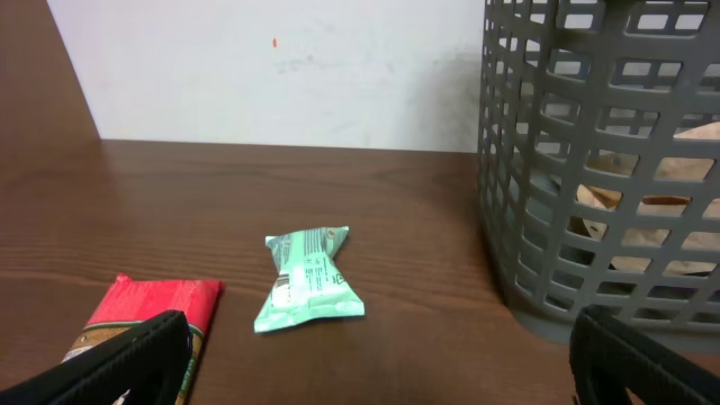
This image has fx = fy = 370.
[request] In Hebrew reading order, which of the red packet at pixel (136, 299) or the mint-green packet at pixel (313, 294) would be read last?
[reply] the red packet
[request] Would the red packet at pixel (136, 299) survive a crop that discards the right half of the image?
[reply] yes
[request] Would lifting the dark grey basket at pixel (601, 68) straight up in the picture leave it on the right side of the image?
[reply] yes
